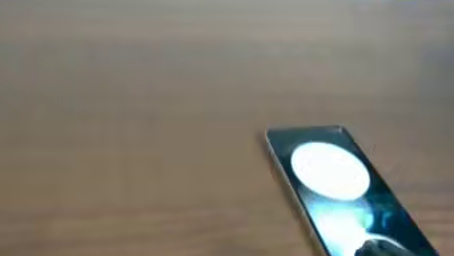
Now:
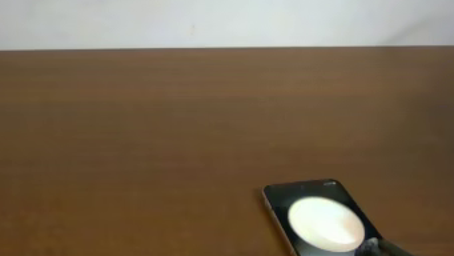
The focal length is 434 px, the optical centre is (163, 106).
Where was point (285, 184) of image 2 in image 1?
[289, 129]
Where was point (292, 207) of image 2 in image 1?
[295, 151]
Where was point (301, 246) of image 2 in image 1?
[304, 191]
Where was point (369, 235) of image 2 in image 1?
[374, 183]
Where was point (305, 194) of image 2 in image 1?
[310, 139]
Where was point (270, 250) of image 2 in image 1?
[272, 194]
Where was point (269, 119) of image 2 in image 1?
[275, 63]
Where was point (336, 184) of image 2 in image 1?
[342, 131]
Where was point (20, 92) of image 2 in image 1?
[15, 28]
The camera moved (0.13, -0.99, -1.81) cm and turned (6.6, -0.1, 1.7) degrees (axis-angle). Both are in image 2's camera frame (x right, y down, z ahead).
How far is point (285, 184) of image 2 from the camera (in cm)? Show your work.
In image 1: (289, 129)
Lens distortion: small
Without the rotation = (289, 129) rotated by (-6.6, 0.1, -1.7) degrees = (293, 176)
Parallax in x = 293 - 285 = 8 px, too small to triangulate
Depth by eye: about 37.2 cm
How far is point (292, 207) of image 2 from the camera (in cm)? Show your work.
In image 1: (295, 151)
Lens distortion: small
Without the rotation = (295, 151) rotated by (-6.6, 0.1, -1.7) degrees = (300, 198)
Parallax in y = 198 - 207 = -9 px, too small to triangulate
Depth by eye: about 34.5 cm
